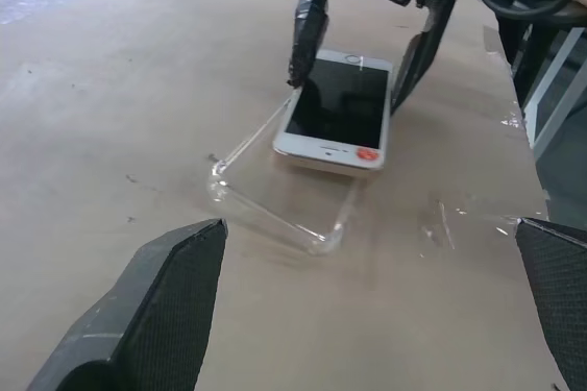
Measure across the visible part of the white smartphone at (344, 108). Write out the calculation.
Real size ≈ 5.7 cm
Edge pixels: (290, 99), (389, 117)
Apparent size = √((389 − 290)² + (117 − 99)²) = 101 px
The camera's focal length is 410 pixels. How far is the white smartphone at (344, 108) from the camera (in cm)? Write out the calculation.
Distance = focal length × real size ÷ apparent size = 410 × 5.7 ÷ 101 = 23.1 cm
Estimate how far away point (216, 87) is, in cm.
25.1
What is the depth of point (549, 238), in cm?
8.4
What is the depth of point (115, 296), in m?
0.064
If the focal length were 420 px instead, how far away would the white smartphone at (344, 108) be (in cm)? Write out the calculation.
Distance = focal length × real size ÷ apparent size = 420 × 5.7 ÷ 101 = 23.7 cm
